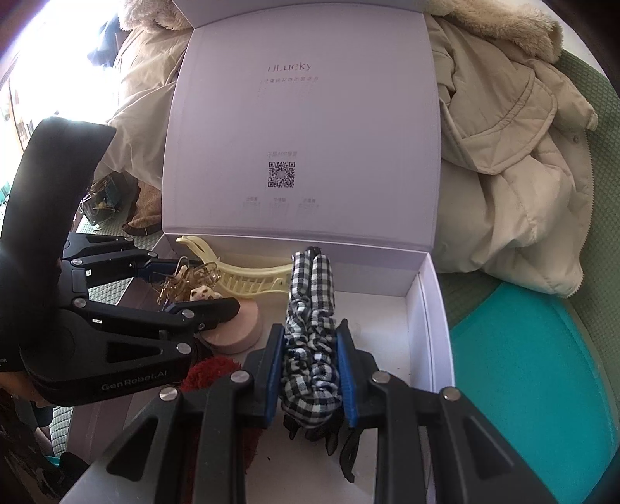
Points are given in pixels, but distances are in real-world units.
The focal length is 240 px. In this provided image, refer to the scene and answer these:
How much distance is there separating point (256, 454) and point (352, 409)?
0.106 meters

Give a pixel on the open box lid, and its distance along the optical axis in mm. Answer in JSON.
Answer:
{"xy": [302, 128], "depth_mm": 147}

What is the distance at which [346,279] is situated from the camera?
19.1cm

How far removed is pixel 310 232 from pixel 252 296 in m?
0.063

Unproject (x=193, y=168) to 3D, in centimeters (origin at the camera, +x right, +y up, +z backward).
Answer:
(-9.3, 8.1, -16.6)

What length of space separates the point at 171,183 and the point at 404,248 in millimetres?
197

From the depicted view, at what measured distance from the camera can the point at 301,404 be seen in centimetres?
8.7

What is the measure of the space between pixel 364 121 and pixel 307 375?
159 millimetres

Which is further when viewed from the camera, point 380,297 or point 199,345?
point 380,297

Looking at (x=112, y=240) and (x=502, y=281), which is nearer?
(x=112, y=240)

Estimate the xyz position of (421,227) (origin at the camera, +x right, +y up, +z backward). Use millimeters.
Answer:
(81, 28, -154)

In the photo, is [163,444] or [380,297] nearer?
[163,444]

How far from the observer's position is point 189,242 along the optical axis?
16.5cm

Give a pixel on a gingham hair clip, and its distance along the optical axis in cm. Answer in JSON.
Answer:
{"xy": [310, 310], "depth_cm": 11.8}

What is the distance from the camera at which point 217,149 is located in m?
0.159

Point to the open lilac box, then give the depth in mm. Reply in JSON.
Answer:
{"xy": [426, 310], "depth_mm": 147}

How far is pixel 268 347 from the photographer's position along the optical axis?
96mm

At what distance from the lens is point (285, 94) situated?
14.1 centimetres

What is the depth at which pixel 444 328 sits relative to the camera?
4.66 inches

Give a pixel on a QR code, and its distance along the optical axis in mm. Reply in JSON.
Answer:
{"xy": [282, 175], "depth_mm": 158}

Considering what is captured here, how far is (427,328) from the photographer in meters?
0.140
